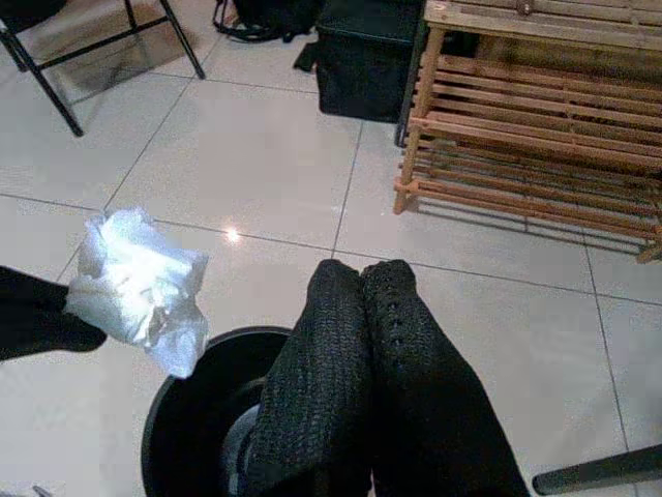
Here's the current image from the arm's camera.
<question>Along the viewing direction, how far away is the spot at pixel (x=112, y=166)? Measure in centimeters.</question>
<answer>103.4 cm</answer>
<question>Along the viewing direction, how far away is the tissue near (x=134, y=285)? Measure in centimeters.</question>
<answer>18.0 cm</answer>
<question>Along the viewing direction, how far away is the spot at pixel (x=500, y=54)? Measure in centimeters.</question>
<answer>85.1 cm</answer>
